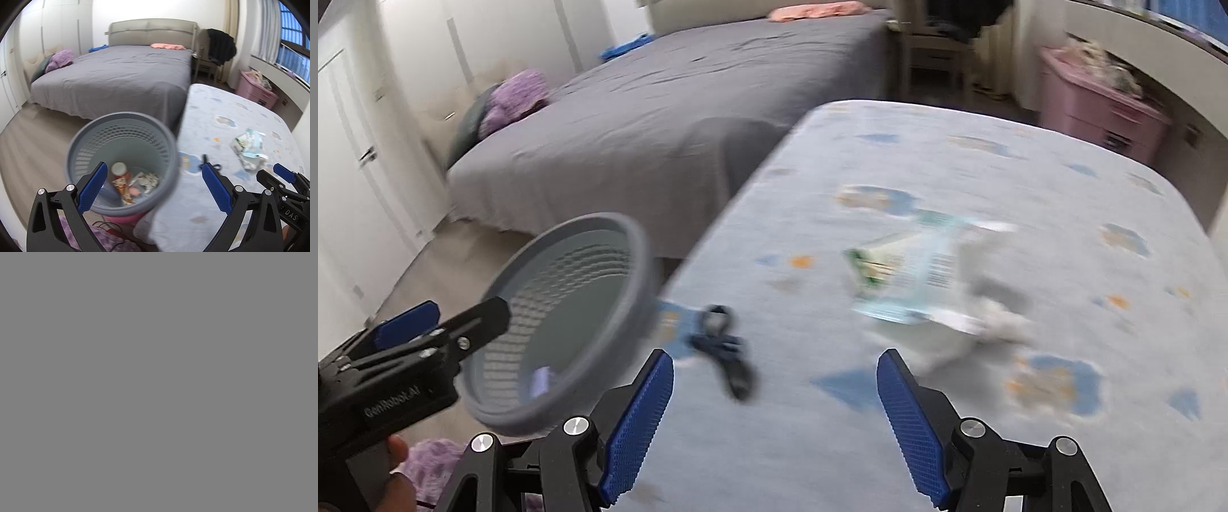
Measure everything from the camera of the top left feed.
[INFO] camera proximity the grey bin at pixel (167, 147) vs the white lid at pixel (119, 169): The grey bin.
[INFO] point-to-point distance the spot at (93, 110)–the grey bin at pixel (167, 147): 56 cm.
[INFO] the spot at (209, 140) depth value: 29 cm.
[INFO] the wrapper at pixel (249, 149) distance from lens: 22 cm.
[INFO] the printed packet at pixel (123, 189) camera depth: 36 cm.
